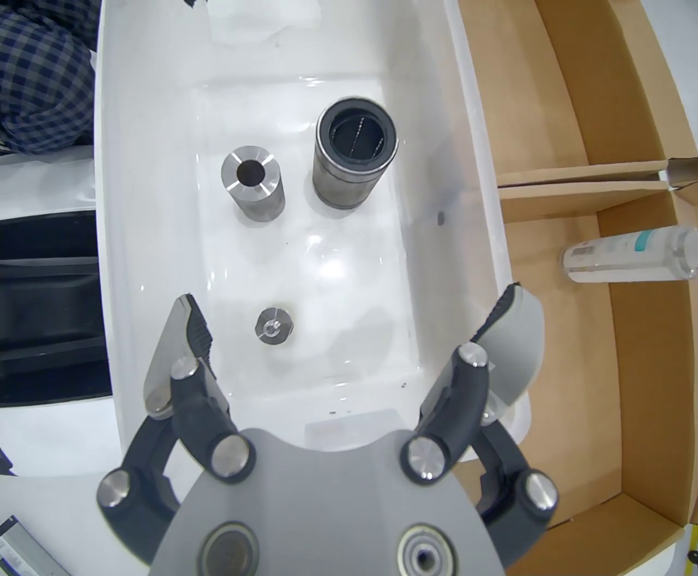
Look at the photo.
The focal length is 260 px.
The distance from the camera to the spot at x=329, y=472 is 6 centimetres.
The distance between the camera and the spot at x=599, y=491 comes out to 24 centimetres.
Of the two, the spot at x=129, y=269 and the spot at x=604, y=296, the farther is the spot at x=604, y=296.
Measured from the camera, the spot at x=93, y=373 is 48 centimetres away.
